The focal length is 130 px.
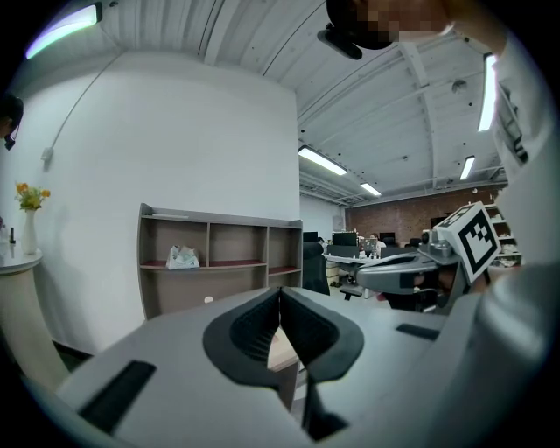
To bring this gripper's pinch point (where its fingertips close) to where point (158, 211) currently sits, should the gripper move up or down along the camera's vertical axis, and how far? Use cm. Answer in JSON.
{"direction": "up", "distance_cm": 11.8}

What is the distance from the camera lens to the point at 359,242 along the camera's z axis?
241.7 centimetres

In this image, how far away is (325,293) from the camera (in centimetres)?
128.5

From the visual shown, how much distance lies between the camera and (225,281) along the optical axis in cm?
68.9

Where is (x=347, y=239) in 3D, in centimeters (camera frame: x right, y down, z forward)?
(141.5, 31.4, 256.4)

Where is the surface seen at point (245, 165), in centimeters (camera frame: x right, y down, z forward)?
(-22.8, -38.7, 81.4)

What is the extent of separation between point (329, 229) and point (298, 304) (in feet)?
15.492

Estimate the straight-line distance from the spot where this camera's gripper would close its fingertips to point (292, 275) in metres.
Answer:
0.841

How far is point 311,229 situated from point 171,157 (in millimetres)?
3824

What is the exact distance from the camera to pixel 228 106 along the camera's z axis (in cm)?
75.8

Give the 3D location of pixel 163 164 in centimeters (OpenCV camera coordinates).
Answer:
(-64.1, -32.7, 54.7)

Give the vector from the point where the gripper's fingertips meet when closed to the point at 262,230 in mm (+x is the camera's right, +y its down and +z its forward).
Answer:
(-114, -16, 664)

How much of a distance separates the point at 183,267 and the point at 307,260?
1.144 metres

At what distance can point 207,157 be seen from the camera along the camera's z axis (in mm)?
686

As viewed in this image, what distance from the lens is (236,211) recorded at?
2.516 feet

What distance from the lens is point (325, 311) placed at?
0.062 m

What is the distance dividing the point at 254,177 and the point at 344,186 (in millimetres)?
3796

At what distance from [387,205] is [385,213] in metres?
0.323

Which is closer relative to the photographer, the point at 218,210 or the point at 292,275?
the point at 218,210

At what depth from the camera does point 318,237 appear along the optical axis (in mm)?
3420

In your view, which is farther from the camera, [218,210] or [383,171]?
[383,171]

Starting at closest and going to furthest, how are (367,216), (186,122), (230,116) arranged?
1. (186,122)
2. (230,116)
3. (367,216)

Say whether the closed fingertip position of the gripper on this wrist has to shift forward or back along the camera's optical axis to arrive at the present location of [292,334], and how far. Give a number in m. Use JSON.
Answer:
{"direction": "back", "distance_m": 0.027}

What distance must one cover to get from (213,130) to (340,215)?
499.2 cm

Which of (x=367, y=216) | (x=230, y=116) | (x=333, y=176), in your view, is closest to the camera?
(x=230, y=116)

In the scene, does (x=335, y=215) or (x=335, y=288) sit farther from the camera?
(x=335, y=215)

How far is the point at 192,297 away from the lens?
0.581 m
